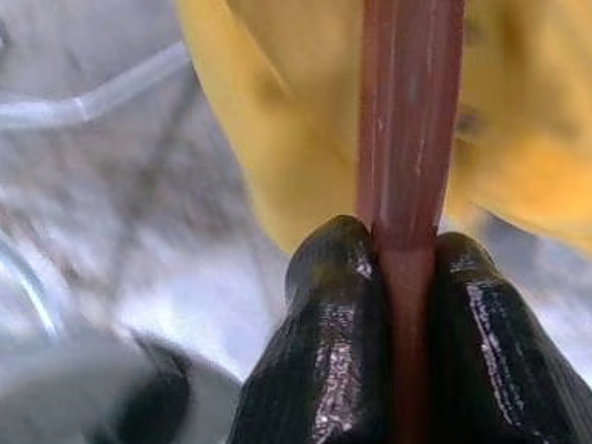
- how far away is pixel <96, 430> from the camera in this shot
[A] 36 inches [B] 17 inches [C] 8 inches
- B
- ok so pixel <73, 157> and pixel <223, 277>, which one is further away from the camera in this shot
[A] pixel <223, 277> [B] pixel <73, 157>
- B
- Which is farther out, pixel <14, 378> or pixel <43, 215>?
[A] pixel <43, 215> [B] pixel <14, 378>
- A
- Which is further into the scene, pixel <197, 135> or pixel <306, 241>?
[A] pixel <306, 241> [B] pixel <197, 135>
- B
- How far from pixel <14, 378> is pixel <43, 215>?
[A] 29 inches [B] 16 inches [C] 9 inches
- A
